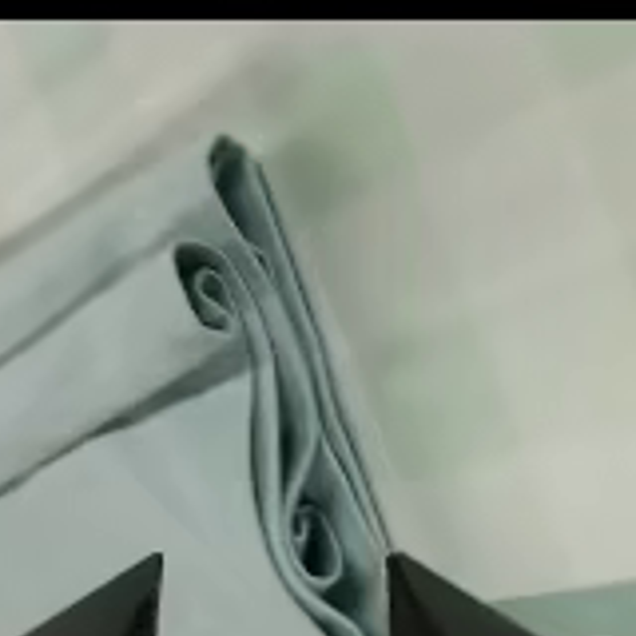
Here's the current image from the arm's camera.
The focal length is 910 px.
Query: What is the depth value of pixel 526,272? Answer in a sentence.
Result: The camera sees pixel 526,272 at a depth of 235 mm.
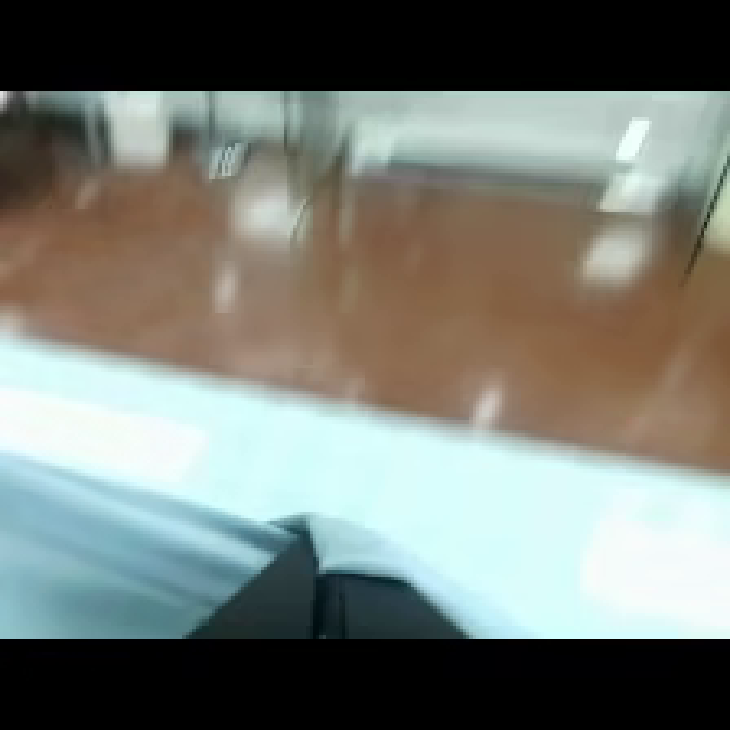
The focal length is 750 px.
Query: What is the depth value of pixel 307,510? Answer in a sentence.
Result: The camera sees pixel 307,510 at a depth of 789 mm.
